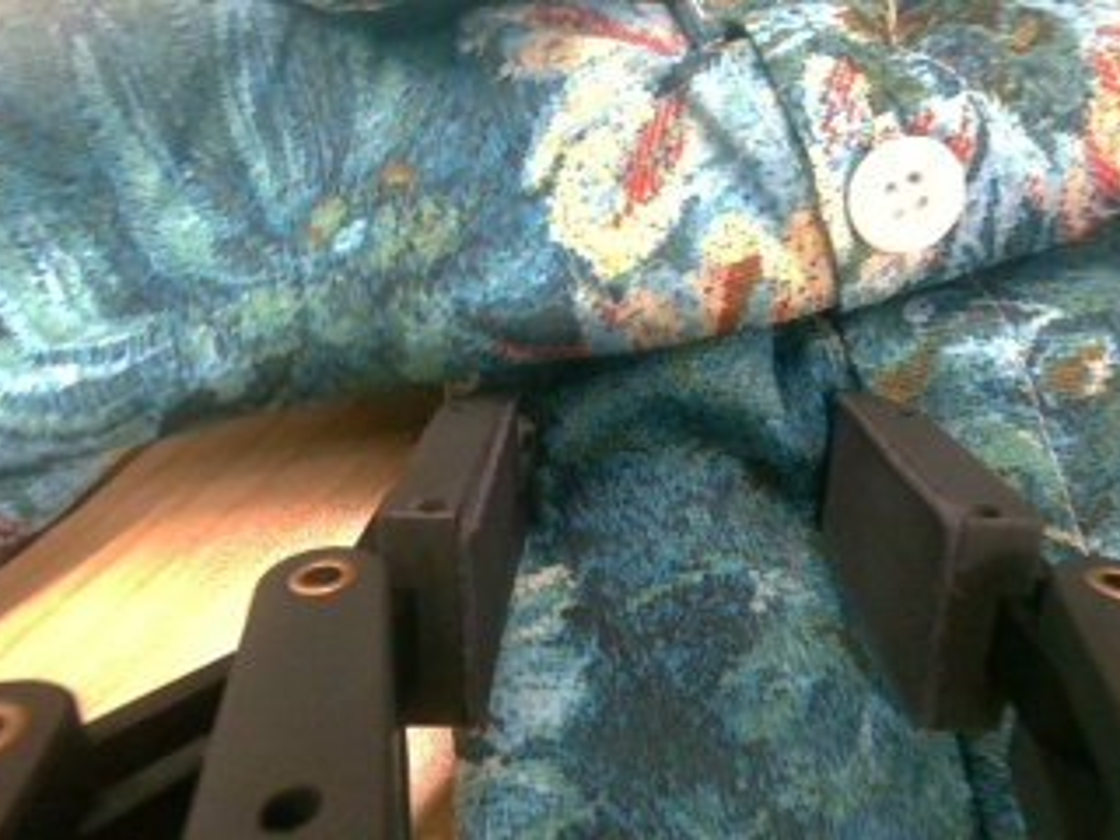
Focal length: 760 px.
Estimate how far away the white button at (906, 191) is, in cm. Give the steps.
True size ~ 1.5 cm
Endpoints: (906, 138), (906, 253)
Apparent size = 253 - 138 = 115 px
Distance = focal length * true size / apparent size = 760 * 1.5 / 115 = 9.9 cm
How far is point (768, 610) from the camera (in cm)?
9.2
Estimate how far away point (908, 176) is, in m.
0.10
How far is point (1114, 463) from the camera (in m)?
0.10
